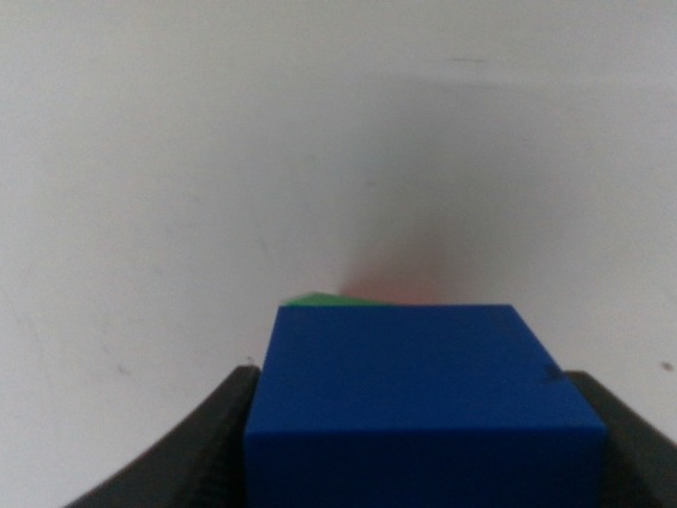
Prompt: The blue cube at pixel (422, 411) — how much sideways and how much up or down to line up in inches? Just the number. Count right and down as positive.
Response: [+0.1, -0.4]

